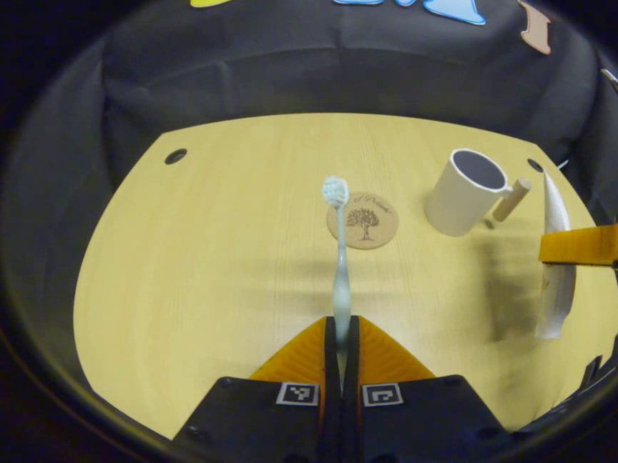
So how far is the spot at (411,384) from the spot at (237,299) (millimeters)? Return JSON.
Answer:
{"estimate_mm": 222}
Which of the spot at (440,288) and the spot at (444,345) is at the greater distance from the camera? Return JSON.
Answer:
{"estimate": "spot at (440,288)"}
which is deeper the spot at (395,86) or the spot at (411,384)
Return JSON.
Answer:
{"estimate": "spot at (395,86)"}
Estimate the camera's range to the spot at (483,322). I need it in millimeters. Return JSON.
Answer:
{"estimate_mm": 197}
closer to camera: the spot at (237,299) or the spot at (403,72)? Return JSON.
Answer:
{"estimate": "spot at (237,299)"}
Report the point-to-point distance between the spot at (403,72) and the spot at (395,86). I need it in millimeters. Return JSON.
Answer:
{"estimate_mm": 57}
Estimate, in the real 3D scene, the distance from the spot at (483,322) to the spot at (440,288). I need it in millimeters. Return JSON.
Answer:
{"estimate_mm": 81}
